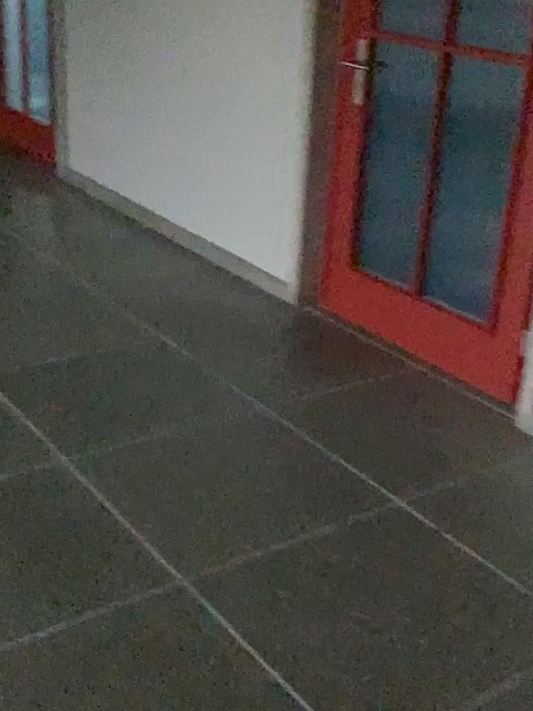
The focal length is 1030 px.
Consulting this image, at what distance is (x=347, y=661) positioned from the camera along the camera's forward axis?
87.5 inches

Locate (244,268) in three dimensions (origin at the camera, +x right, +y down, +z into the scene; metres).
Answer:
(-0.09, -0.38, 4.49)

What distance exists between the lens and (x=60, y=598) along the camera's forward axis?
7.81 ft

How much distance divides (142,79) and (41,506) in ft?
9.18

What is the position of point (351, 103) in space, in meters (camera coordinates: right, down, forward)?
(0.32, -0.95, 3.85)

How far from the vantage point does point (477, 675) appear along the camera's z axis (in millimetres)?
2185

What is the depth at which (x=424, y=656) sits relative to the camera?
224cm

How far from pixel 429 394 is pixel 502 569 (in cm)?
99

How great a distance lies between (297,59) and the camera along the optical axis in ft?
13.1

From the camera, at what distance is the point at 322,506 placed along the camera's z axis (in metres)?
2.80

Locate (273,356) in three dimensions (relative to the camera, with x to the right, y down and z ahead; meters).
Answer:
(0.03, 0.00, 3.72)

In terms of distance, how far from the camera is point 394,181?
12.2 ft

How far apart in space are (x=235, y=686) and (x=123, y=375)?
1.54 m

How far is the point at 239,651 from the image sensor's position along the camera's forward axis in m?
2.24

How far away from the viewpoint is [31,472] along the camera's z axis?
288 cm
